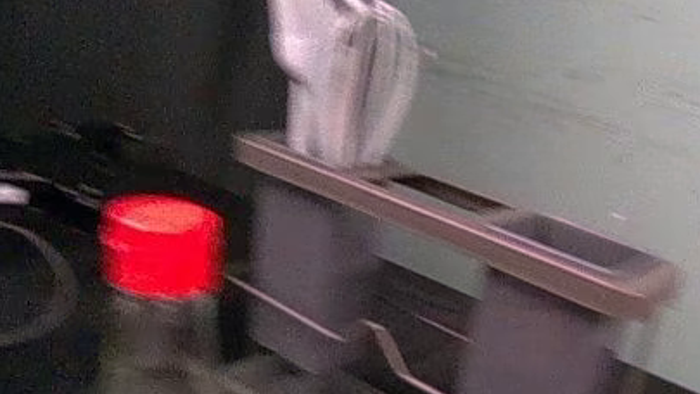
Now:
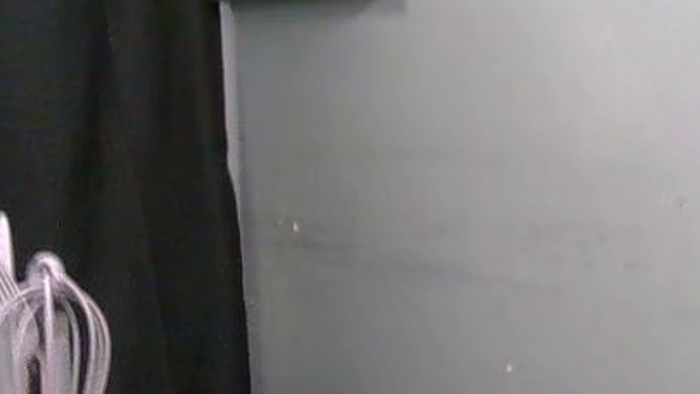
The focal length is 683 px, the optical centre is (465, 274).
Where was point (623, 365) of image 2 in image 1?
out of view
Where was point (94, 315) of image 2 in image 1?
[408, 46]
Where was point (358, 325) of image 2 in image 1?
[475, 157]
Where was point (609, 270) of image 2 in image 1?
out of view
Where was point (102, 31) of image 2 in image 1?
out of view
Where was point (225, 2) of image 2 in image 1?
out of view
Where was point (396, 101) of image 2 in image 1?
out of view
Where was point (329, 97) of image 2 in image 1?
out of view
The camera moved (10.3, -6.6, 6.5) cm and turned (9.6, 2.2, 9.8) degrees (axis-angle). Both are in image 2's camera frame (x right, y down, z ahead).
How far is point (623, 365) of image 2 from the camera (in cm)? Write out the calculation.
Match in image 1: out of view, so can't triangulate
Estimated depth ~ 73.4 cm
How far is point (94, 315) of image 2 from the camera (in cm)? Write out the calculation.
Match in image 1: (408, 46)
Lens distortion: small
With the camera's turn undone = (408, 46) rotated by (-9.6, -2.2, -9.8) degrees = (357, 181)
Parallax in x = 357 - 94 = 263 px
Pixels from centre = 357 - 465 = -108 px
Depth = (focal length * move right - pixels from centre * move ahead) / parallax = (683 * 10.3 - (-108) * 6.5) / 263 = (7034.9 - (-702)) / 263 = 7736.9 / 263 = 29.4 cm
